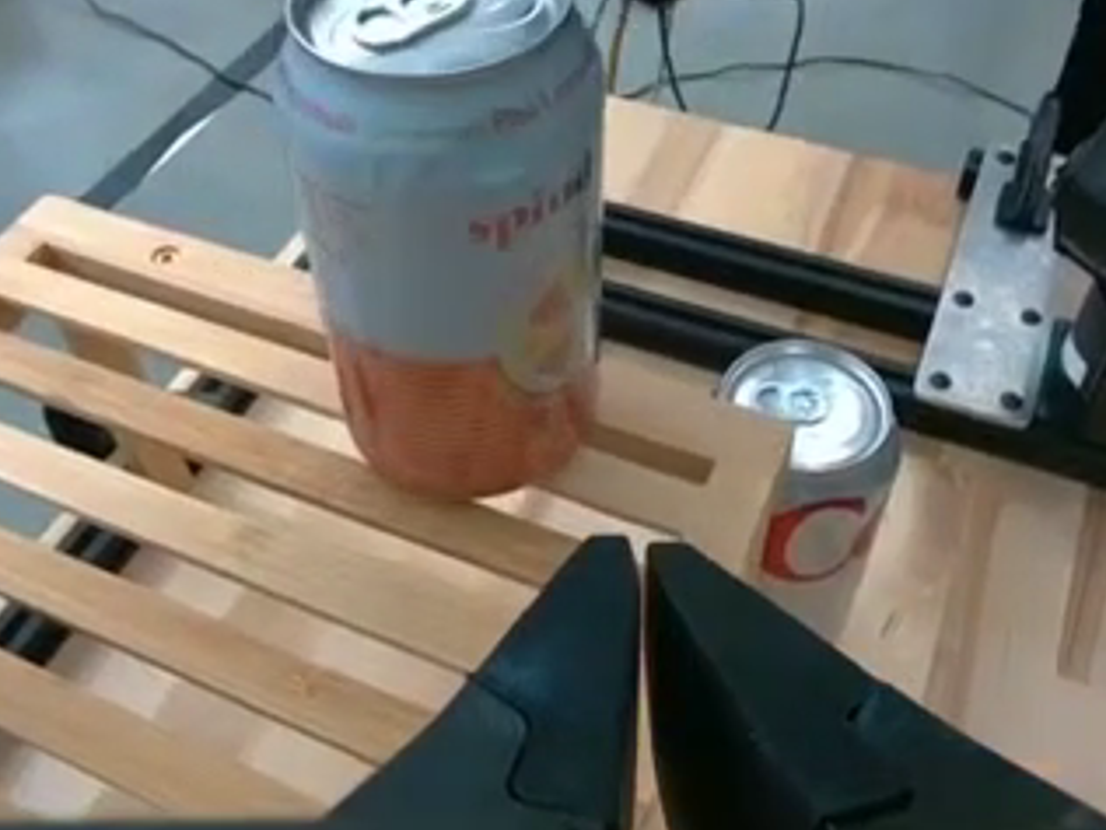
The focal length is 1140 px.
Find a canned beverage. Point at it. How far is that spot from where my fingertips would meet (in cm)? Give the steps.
Where the fingertips would meet: at (640, 587), depth ~ 11.0 cm
Canned beverage: at (442, 64), depth ~ 20.0 cm
Forward = object depth - fingertip depth = 20.0 - 11.0 = 9.0 cm
Right of the fingertips ~ -2.6 cm
Down from the fingertips ~ -7.6 cm
Distance = sqrt(forward**2 + right**2 + down**2) = sqrt(9.0**2 + (-2.6)**2 + (-7.6)**2) = 12.1 cm
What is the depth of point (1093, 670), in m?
0.426
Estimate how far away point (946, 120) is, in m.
2.054
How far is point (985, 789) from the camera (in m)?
0.060
